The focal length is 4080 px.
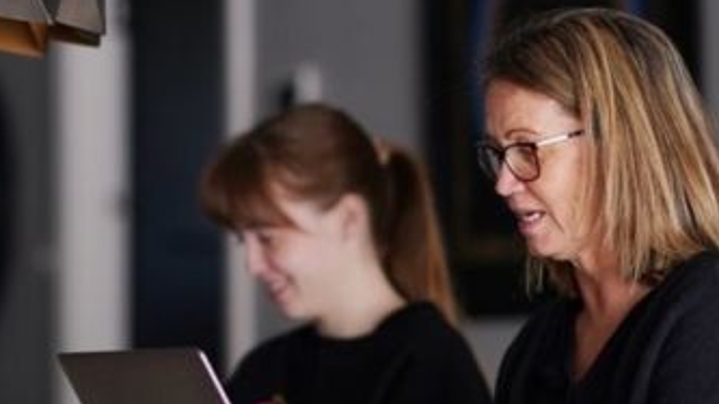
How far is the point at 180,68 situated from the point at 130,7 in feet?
0.90

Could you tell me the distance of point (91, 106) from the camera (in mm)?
11611

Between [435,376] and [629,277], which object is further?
[435,376]

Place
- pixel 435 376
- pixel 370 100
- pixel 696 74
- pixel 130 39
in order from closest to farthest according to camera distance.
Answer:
pixel 435 376 → pixel 696 74 → pixel 370 100 → pixel 130 39

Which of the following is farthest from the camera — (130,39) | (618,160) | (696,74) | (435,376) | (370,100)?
(130,39)

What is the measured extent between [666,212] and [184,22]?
783cm

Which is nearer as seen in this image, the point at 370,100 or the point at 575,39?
the point at 575,39

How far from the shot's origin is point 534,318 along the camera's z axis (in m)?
4.30

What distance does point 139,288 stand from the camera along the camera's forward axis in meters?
11.4

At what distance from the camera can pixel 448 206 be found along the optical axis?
7.76m

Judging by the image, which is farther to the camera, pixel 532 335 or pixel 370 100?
pixel 370 100

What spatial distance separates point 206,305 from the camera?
11.6 metres

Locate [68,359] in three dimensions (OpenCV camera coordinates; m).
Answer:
(-0.29, 0.15, 4.01)

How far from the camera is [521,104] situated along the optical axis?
383cm

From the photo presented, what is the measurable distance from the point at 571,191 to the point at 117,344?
7.74m

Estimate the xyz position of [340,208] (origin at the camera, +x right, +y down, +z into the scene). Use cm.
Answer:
(-3, 1, 540)

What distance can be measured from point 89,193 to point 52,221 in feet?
0.94

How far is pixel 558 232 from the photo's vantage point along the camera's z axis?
383 centimetres

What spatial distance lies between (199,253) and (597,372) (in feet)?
25.4

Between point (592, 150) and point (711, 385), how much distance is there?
1.19ft

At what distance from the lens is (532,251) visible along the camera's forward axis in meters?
3.94

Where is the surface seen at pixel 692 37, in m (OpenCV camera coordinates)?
(0.53, -0.26, 6.54)

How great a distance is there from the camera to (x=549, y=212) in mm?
3825
